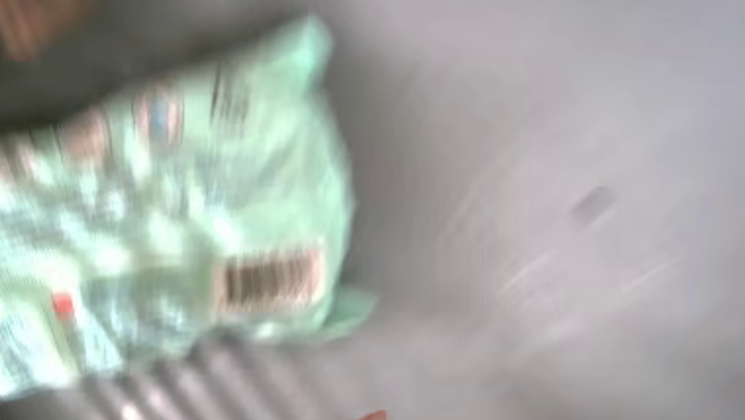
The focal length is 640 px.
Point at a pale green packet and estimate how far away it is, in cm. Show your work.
Pixel: (132, 230)
Endpoints: (94, 107), (180, 350)
Size in the image = sqrt((180 - 94)**2 + (350 - 107)**2) = 258 px
Actual size ~ 6.3 cm
Depth = focal length * actual size / size in the image = 640 * 6.3 / 258 = 15.6 cm
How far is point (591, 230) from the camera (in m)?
0.18
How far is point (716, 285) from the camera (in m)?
0.18
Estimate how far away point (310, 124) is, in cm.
15.9
